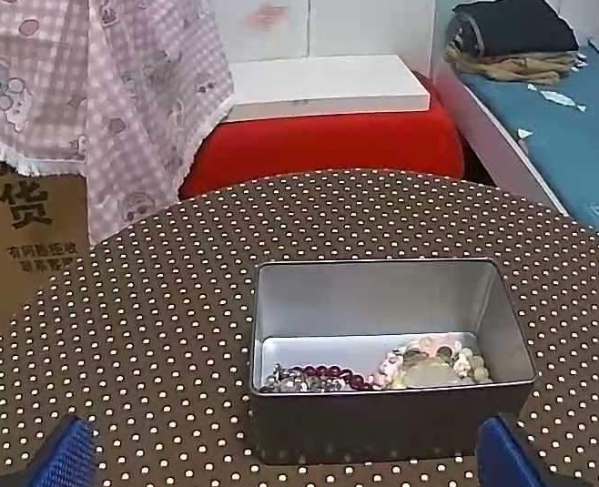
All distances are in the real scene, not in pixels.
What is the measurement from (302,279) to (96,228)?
0.663 m

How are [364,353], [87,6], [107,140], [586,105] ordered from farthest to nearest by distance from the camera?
1. [586,105]
2. [107,140]
3. [87,6]
4. [364,353]

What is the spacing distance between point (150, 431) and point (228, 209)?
22.7 cm

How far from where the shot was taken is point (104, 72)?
0.810 metres

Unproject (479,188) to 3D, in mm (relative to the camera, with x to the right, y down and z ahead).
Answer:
(170, -53, 514)

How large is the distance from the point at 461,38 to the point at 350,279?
1307 millimetres

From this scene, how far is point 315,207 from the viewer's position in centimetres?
49.1

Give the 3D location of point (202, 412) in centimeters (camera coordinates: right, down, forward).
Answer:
(-5.9, 10.3, 33.1)

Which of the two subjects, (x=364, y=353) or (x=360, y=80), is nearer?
(x=364, y=353)

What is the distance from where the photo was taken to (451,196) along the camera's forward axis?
1.653 feet

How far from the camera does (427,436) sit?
0.282 metres

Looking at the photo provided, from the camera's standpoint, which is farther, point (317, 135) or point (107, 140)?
point (317, 135)

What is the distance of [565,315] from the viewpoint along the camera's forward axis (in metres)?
0.388

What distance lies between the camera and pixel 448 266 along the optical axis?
333 millimetres

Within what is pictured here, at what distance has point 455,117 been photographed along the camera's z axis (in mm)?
1573

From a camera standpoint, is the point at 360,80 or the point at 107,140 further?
the point at 360,80

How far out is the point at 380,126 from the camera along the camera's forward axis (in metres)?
1.410

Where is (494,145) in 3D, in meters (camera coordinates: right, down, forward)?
(0.481, -0.246, 1.320)

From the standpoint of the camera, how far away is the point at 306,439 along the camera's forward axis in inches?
11.05

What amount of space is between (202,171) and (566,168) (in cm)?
85.9

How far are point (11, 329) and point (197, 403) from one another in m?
0.165

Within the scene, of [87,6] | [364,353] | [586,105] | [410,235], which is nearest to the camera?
[364,353]

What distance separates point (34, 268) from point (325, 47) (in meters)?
1.064
